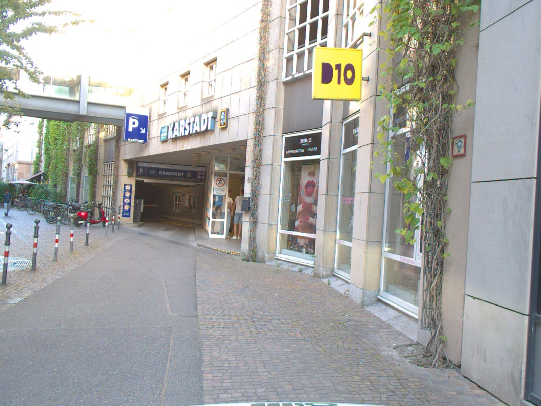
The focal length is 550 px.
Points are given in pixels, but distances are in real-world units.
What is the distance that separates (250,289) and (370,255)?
2276mm

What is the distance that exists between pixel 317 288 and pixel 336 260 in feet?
4.87

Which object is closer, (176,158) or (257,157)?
(257,157)

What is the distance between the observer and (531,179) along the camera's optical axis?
432 centimetres

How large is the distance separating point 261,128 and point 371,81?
20.0ft

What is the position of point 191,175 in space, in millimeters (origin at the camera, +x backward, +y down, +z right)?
(-28639, -1365, -4152)

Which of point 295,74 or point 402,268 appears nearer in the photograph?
point 402,268

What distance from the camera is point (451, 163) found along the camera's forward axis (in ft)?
18.8

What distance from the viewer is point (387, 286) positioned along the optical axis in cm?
854

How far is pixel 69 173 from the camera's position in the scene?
41568 mm

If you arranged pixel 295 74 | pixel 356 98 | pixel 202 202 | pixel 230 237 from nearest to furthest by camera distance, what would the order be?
pixel 356 98
pixel 295 74
pixel 230 237
pixel 202 202

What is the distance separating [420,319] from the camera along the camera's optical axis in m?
7.10

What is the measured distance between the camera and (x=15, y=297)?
8.94m

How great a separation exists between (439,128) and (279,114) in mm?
8967

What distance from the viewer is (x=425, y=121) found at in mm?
5839

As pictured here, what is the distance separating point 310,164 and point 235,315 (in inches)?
267

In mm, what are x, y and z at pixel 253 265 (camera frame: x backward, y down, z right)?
(-13684, 1491, -438)

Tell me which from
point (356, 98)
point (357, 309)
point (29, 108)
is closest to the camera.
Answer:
point (357, 309)

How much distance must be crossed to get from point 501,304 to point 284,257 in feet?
31.9

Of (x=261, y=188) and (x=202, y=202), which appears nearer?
(x=261, y=188)

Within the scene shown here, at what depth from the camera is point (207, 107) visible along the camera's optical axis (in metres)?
18.5

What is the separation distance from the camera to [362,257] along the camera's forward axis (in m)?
8.96

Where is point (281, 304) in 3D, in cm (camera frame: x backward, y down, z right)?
(-843, 149, 17)
